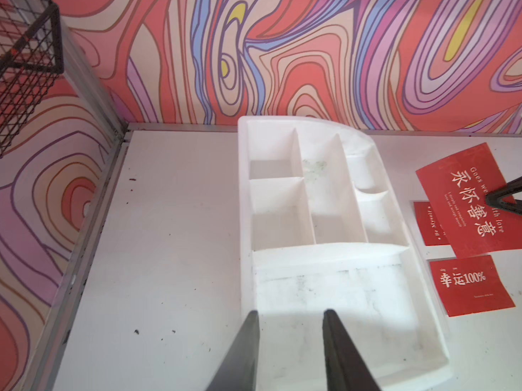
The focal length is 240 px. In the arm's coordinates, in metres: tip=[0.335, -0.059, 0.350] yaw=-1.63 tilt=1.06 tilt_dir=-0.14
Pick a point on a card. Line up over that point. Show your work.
Card: pixel (481, 229)
Spot straight below the gripper: (263, 349)
Offset right in the image ≈ 0.294 m
Offset up in the image ≈ 0.130 m
Image right, in the arm's axes = (cos(yaw), sin(yaw)) = (cos(-1.63), sin(-1.63)) = (-0.059, -0.998)
Image up, in the arm's axes = (-sin(yaw), cos(yaw)) = (0.998, -0.059)
Move = offset right · image right + offset up · image up = 0.294 · (-0.059, -0.998) + 0.130 · (0.998, -0.059) = (0.112, -0.301) m
Target = tip + move = (0.335, -0.059) + (0.112, -0.301) = (0.447, -0.360) m
Distance to move = √(0.112² + (-0.301)²) = 0.321 m
Lined up to begin with (within 0.02 m)? 0.321 ≥ 0.02, so no
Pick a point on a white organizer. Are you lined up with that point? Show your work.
White organizer: pixel (329, 252)
Spot straight below the gripper: (263, 349)
Offset right in the image ≈ 0.048 m
Offset up in the image ≈ 0.063 m
Image right, in the arm's axes = (cos(yaw), sin(yaw)) = (cos(-1.63), sin(-1.63)) = (-0.059, -0.998)
Image up, in the arm's axes = (-sin(yaw), cos(yaw)) = (0.998, -0.059)
Move = offset right · image right + offset up · image up = 0.048 · (-0.059, -0.998) + 0.063 · (0.998, -0.059) = (0.060, -0.052) m
Target = tip + move = (0.335, -0.059) + (0.060, -0.052) = (0.395, -0.111) m
Distance to move = √(0.060² + (-0.052)²) = 0.079 m
Lined up (within 0.02 m)? 0.079 ≥ 0.02, so no
